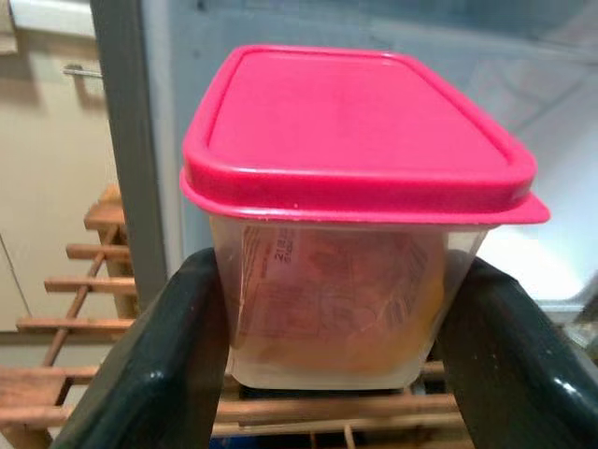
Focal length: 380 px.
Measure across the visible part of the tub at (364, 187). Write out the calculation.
Physical size: about 10.5 cm
Edges: (361, 388), (367, 52)
Apparent size = sqrt((367 - 361)^2 + (388 - 52)^2) = 336 px
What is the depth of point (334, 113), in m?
0.087
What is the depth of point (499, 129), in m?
0.080
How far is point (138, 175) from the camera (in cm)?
21.5
